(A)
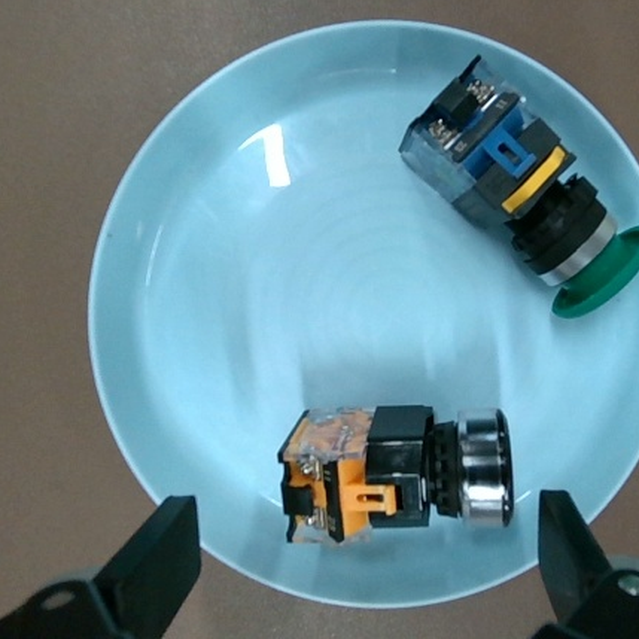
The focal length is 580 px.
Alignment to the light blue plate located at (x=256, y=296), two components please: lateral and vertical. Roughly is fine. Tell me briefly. Go 0.04 m to the left and 0.06 m up.
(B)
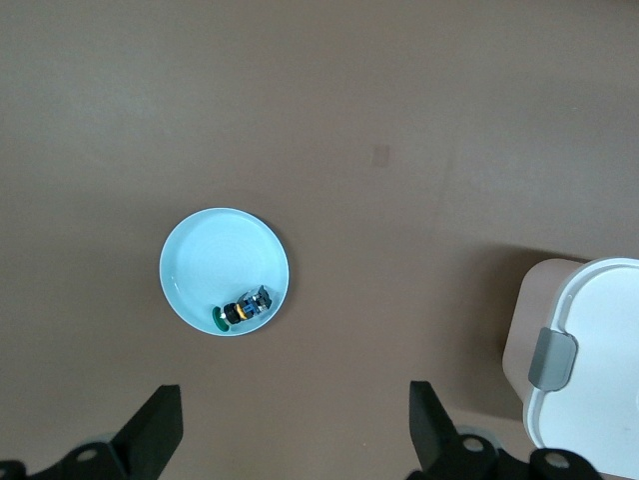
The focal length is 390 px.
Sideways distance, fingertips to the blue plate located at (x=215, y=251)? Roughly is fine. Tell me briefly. Something like 0.15 m to the left.
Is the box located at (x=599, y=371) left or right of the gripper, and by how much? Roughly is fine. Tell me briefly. That's 0.30 m to the right.
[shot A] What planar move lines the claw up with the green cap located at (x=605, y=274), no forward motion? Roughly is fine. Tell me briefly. Slide 0.07 m to the right and 0.07 m up.
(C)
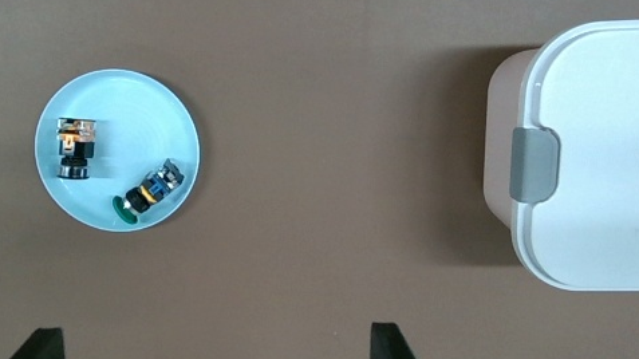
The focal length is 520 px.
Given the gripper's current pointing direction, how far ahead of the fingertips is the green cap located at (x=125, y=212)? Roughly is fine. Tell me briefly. 0.42 m or so.
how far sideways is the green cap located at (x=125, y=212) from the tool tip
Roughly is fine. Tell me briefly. For the green cap located at (x=125, y=212): 0.13 m to the left.
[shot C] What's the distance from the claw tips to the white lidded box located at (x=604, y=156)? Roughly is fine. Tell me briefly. 0.41 m.
